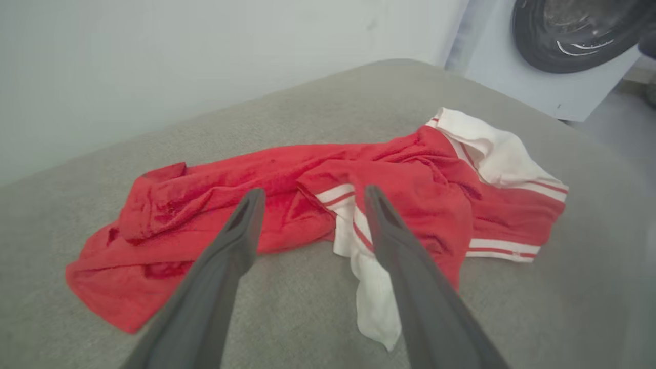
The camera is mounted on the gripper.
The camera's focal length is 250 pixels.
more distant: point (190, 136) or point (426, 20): Point (426, 20)
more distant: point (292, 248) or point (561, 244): Point (561, 244)
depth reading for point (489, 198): 23.3 centimetres
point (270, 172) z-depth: 21.9 centimetres
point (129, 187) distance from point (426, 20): 84.8 centimetres
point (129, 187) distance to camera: 24.1 centimetres
